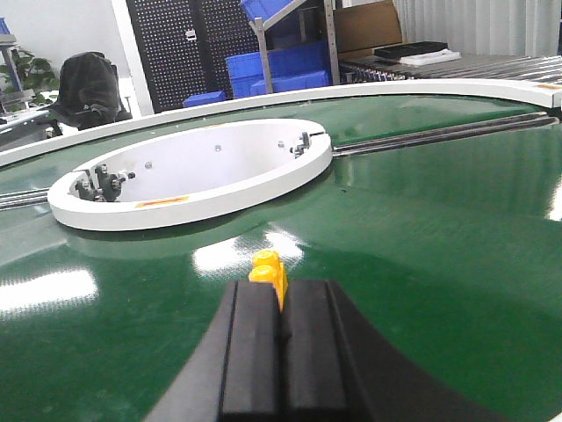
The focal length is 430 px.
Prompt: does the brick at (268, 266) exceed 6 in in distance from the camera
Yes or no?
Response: yes

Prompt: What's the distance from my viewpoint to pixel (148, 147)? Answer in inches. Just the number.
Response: 46.3

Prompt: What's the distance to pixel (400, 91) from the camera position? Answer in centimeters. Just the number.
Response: 146.3

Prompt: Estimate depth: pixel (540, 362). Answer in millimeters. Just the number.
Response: 314

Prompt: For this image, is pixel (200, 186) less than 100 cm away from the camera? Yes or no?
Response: no

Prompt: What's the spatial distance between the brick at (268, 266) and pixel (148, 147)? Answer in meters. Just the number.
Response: 0.873

